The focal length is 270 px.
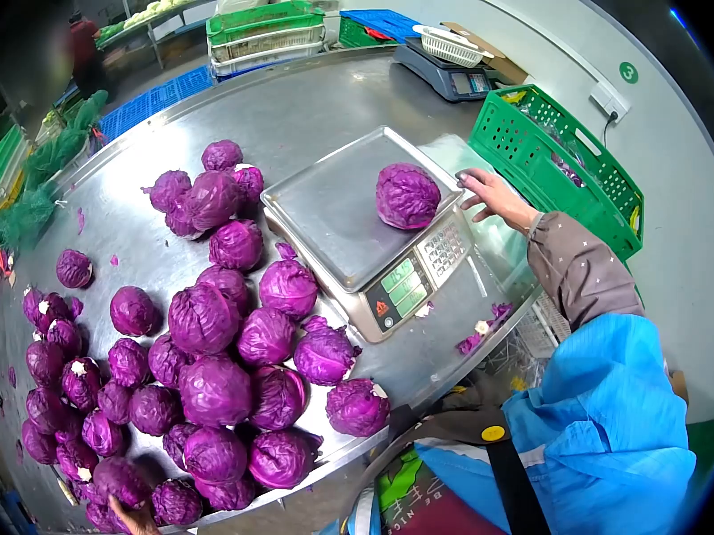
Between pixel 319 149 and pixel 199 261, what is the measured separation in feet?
1.35

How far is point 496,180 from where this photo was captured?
0.36 meters

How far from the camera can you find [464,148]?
2.457ft

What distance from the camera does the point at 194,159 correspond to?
0.60 metres

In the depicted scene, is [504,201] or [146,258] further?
[146,258]

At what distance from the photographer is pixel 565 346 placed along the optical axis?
0.744 feet

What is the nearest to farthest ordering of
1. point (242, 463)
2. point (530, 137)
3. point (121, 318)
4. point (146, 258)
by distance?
1. point (242, 463)
2. point (121, 318)
3. point (146, 258)
4. point (530, 137)

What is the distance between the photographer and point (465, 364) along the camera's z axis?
19.28 inches

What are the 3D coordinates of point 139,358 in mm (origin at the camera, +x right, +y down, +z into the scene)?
(-401, 168, 367)

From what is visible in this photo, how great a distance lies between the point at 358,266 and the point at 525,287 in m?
0.47

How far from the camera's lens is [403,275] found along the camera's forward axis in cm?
50.2

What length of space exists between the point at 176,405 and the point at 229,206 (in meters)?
0.37

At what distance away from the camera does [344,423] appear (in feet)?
1.21

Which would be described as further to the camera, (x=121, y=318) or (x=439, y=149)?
(x=439, y=149)

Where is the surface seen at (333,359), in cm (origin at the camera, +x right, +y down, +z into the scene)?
(-3.6, 14.3, 40.5)

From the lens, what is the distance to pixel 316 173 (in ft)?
1.67

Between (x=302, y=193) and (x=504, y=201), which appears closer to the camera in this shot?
(x=504, y=201)

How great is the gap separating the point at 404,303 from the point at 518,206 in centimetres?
27.3

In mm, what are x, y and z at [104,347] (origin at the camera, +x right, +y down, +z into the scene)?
(-575, 181, 404)

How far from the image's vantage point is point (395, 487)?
0.702ft

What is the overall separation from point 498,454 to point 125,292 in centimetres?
61.4

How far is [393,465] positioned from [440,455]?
82 mm

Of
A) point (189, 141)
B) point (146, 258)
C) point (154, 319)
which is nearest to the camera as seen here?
point (154, 319)
